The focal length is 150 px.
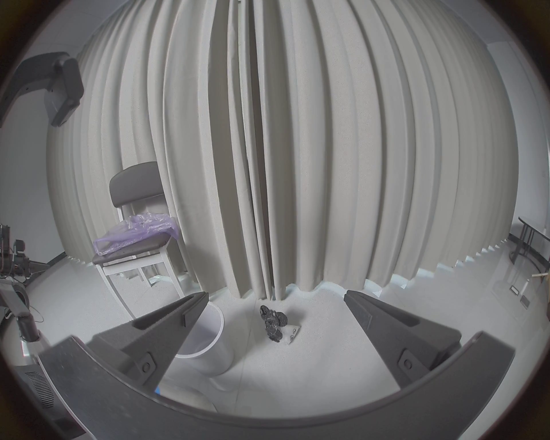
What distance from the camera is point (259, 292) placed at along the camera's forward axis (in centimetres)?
71.2

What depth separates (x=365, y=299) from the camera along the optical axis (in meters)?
0.07

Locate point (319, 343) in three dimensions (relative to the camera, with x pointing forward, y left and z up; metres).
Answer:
(0.498, -0.189, -0.511)

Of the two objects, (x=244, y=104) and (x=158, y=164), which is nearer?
(x=244, y=104)

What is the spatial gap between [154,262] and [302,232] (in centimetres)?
66.1

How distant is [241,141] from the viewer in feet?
1.59

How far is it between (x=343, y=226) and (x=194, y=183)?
704 mm

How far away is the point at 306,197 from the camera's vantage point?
58.8 centimetres

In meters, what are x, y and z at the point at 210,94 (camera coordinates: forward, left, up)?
(0.425, 0.240, 0.476)

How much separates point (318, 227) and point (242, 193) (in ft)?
1.17

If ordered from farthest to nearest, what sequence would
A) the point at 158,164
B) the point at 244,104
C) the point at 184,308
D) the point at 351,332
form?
the point at 158,164 → the point at 351,332 → the point at 244,104 → the point at 184,308

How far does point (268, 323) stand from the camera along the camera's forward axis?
510 mm

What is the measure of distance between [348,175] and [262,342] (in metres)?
0.79

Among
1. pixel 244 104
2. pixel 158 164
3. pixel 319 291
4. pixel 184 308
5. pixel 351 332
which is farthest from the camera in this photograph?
pixel 319 291

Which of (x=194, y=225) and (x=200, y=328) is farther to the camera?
(x=194, y=225)

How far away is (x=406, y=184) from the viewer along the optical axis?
0.49 m

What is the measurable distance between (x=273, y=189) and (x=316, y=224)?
0.25 m

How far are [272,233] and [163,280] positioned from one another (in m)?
0.95

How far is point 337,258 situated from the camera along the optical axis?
71.6cm

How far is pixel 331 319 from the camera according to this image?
0.60m

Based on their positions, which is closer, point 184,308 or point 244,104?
point 184,308

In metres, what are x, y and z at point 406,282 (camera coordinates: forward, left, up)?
(0.672, -0.801, -0.371)

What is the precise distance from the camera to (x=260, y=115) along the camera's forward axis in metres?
0.49
